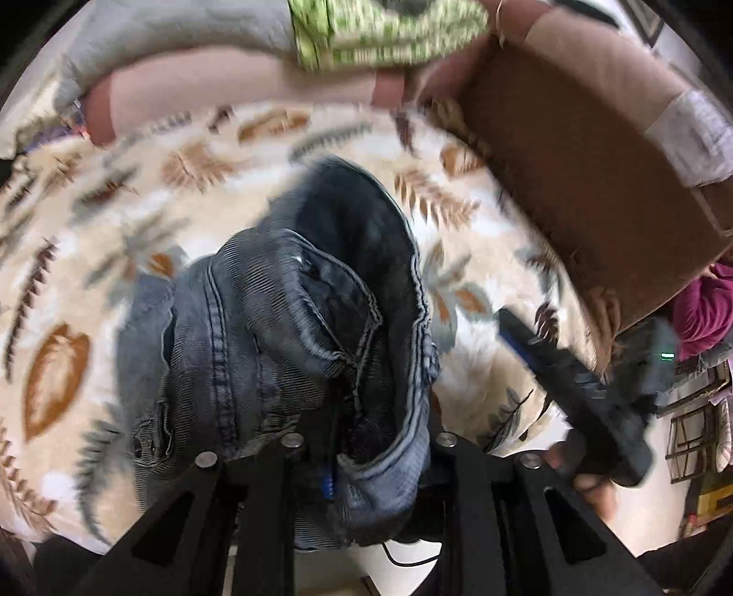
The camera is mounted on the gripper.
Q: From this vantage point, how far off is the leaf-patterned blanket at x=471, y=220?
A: The distance between the lens and the leaf-patterned blanket at x=471, y=220 is 421 millimetres.
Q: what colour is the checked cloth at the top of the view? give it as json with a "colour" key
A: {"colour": "green"}
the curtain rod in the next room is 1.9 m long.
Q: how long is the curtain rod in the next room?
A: 1.9 m long
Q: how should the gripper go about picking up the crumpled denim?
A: pinch a thick folded edge or seam and lift slowly so the fabric doesn't slip or snag.
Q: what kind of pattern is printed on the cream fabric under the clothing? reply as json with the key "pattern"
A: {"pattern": "leaves"}
